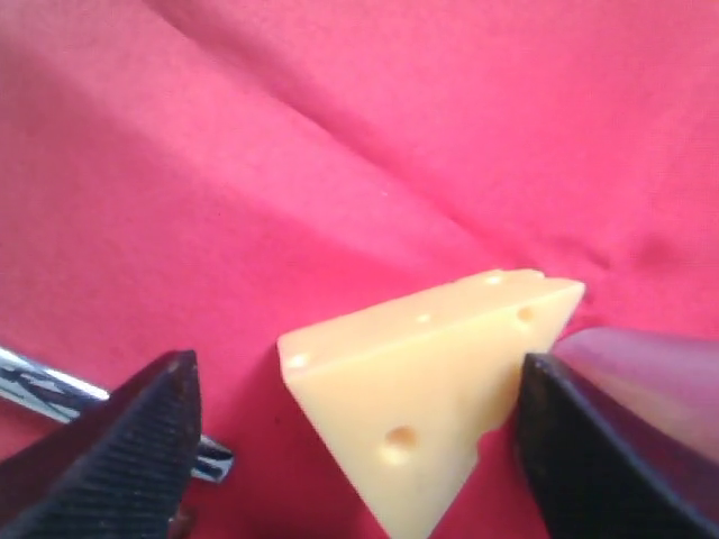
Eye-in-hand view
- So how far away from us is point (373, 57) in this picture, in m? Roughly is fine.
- About 0.14 meters.
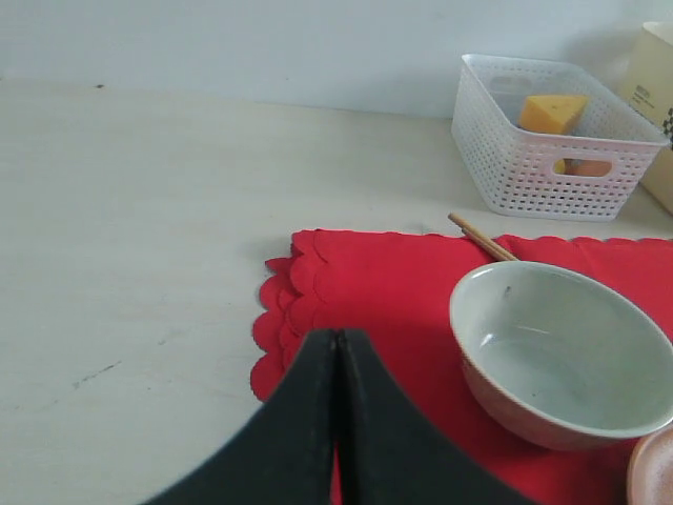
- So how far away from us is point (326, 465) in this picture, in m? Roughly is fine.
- About 0.07 meters.
